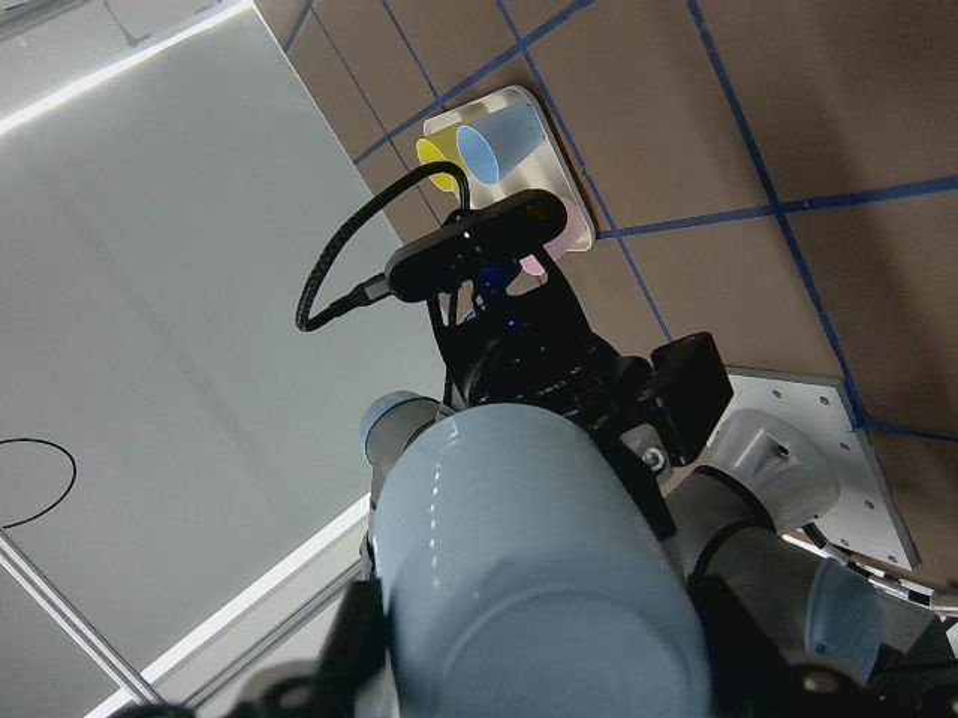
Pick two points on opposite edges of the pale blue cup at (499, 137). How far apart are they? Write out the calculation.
Real size ~ 6.6 cm
Edge pixels: (488, 114), (514, 166)
Size in pixels = sqrt((514 - 488)**2 + (166 - 114)**2) = 58 px
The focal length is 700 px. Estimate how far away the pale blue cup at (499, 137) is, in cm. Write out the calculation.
Depth = focal length * real size / size in pixels = 700 * 6.6 / 58 = 79.7 cm
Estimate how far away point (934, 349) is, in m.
0.58
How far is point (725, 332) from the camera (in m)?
0.79
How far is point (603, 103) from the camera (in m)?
0.72
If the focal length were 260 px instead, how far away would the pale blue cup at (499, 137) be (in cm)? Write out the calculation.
Depth = focal length * real size / size in pixels = 260 * 6.6 / 58 = 29.6 cm
